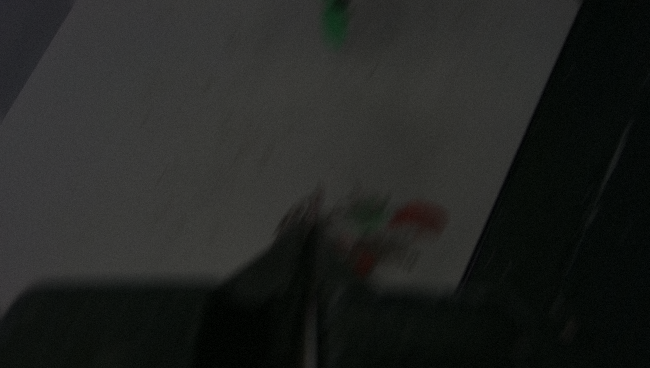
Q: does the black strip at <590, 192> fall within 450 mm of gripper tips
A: yes
